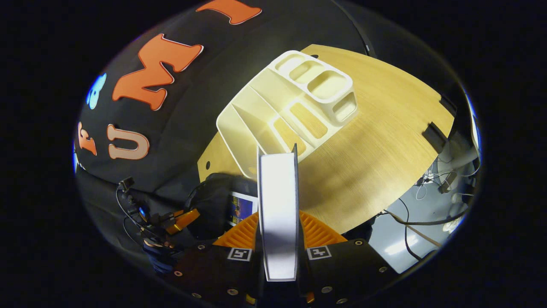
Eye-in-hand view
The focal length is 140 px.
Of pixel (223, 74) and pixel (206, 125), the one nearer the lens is pixel (223, 74).
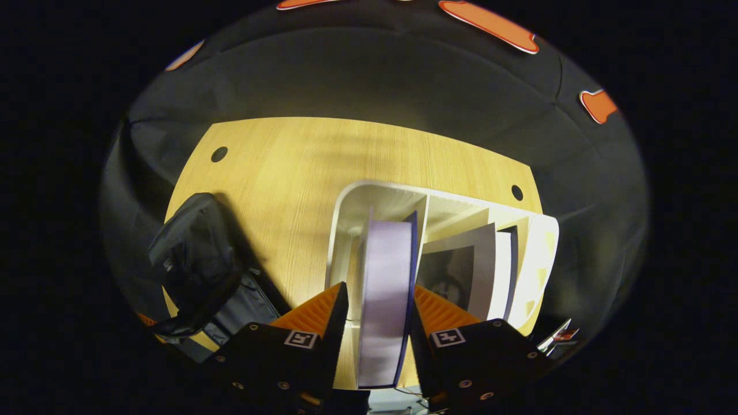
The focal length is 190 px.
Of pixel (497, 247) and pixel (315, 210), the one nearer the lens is pixel (497, 247).
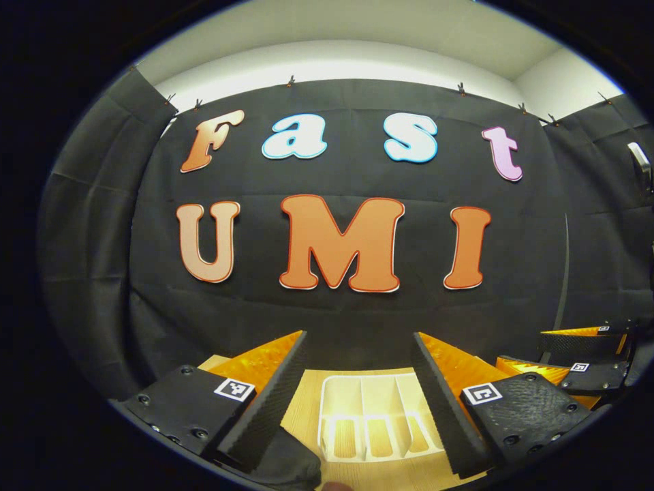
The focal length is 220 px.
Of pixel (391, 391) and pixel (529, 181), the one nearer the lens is pixel (391, 391).
